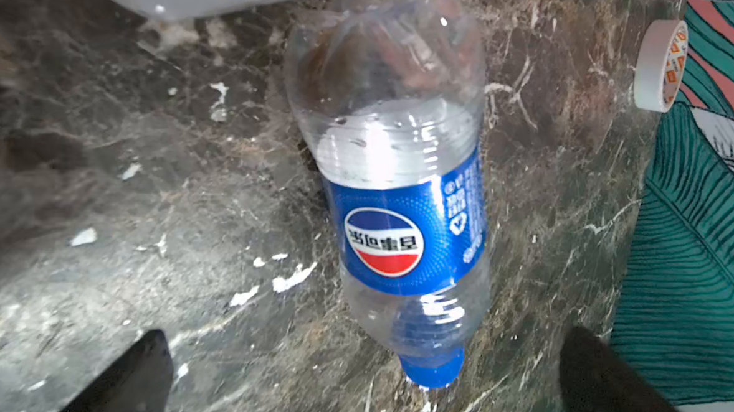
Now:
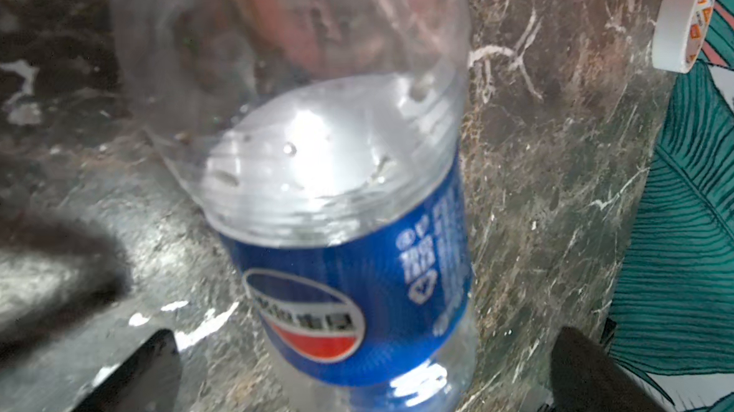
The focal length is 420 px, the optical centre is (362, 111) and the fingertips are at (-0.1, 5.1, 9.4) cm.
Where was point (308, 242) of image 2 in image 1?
[390, 185]
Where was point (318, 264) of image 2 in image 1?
[396, 201]
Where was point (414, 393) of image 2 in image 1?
[445, 314]
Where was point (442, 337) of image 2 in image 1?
[468, 266]
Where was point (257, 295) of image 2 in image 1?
[354, 230]
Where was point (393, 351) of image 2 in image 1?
[438, 267]
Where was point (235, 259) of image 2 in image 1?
[337, 206]
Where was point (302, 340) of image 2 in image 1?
[382, 259]
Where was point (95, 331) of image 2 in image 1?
[235, 265]
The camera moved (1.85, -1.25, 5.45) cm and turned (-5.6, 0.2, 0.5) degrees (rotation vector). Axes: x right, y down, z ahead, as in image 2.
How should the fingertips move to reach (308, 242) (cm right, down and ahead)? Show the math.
In image 1: (390, 185)
Lens distortion: small
Corrected for the turn = (390, 185) rotated by (5.6, -0.2, -0.5) degrees = (389, 143)
Parallax in y = 143 - 242 = -99 px
Pixels from centre = 143 - 111 = 32 px
Depth = (focal length * move down - pixels from centre * move ahead) / parallax = (420 * (-1.25) - 32 * 5.45) / (-99) = (-525 - 174.4) / (-99) = -699.4 / (-99) = 7.1 cm
Right of the camera = (x - centre x) * depth / focal length = (308 - 362) * 7.1 / 420 = -0.9 cm
Down from the camera = (y - centre y) * depth / focal length = (242 - 111) * 7.1 / 420 = 2.2 cm
Offset = (right, down, depth) - fingertips = (-0.9, 2.2, 7.1) - (-0.1, 5.1, 9.4) = (-0.8, -2.9, -2.3) cm
Between the fingers? no
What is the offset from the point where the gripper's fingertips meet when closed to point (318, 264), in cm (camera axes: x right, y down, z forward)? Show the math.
In image 1: (396, 201)
Lens distortion: small
Corrected for the turn = (396, 201) rotated by (5.6, -0.2, -0.5) degrees = (395, 159)
Parallax in y = 159 - 264 = -105 px
Pixels from centre = 159 - 111 = 48 px
Depth = (focal length * move down - pixels from centre * move ahead) / parallax = (420 * (-1.25) - 48 * 5.45) / (-105) = (-525 - 261.6) / (-105) = -786.6 / (-105) = 7.5 cm
Right of the camera = (x - centre x) * depth / focal length = (318 - 362) * 7.5 / 420 = -0.8 cm
Down from the camera = (y - centre y) * depth / focal length = (264 - 111) * 7.5 / 420 = 2.7 cm
Offset = (right, down, depth) - fingertips = (-0.8, 2.7, 7.5) - (-0.1, 5.1, 9.4) = (-0.7, -2.4, -1.9) cm
Between the fingers? no
